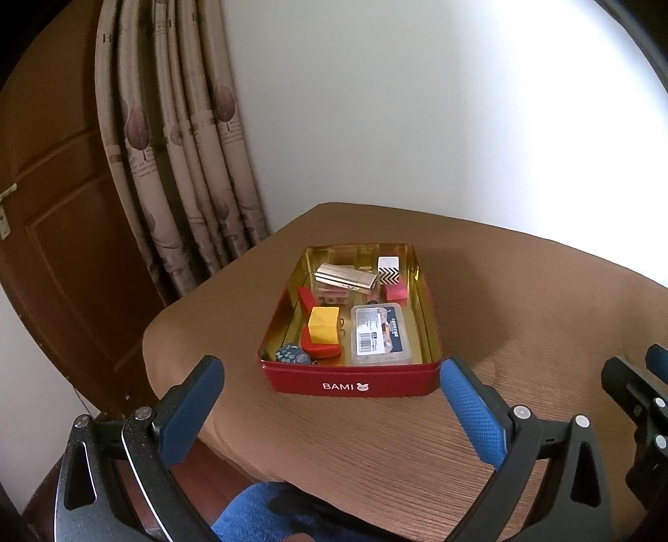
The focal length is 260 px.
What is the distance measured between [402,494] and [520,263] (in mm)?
463

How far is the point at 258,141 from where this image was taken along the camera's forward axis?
793 mm

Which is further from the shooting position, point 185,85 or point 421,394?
point 185,85

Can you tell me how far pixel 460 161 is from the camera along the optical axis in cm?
52.2

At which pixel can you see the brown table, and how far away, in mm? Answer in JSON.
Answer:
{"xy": [522, 300], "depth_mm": 346}

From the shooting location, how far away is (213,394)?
0.090 meters

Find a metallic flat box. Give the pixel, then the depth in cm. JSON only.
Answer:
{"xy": [345, 278], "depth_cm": 37.0}

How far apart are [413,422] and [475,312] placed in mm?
202

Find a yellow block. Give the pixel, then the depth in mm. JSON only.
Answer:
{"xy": [324, 325], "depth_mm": 290}

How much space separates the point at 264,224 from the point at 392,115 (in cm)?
66.1

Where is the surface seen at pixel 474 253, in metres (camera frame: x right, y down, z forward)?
(0.290, -0.058, 0.471)

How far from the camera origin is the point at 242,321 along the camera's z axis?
38.1cm

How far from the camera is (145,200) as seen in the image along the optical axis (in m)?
0.610

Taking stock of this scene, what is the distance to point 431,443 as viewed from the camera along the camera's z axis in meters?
0.210

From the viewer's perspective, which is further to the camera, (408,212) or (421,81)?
(408,212)

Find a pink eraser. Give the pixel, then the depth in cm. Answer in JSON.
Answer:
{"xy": [395, 292], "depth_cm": 36.9}

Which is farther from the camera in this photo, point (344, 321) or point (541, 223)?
point (541, 223)

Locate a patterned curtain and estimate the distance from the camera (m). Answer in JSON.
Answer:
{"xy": [180, 159], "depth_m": 0.635}

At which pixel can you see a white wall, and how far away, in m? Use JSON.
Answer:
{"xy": [418, 104], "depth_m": 0.496}

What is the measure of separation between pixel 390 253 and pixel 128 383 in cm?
103.9

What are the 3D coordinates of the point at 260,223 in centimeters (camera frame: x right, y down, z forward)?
(-27.8, -22.3, 95.6)

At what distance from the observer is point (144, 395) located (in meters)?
0.776

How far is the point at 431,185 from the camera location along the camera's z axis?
603mm
